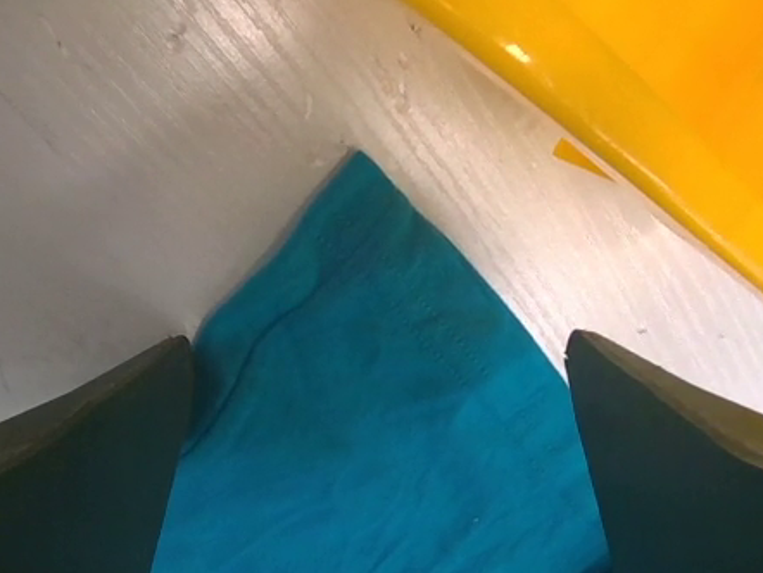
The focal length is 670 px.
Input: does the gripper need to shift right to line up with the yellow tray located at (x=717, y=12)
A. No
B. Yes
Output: B
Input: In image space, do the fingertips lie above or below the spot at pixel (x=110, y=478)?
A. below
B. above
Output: B
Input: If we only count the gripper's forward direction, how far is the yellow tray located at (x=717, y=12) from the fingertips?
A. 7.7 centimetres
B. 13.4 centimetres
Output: A
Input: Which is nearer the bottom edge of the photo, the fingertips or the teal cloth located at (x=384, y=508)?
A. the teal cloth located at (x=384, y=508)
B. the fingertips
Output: A
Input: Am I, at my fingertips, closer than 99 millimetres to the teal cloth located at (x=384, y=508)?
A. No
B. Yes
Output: B
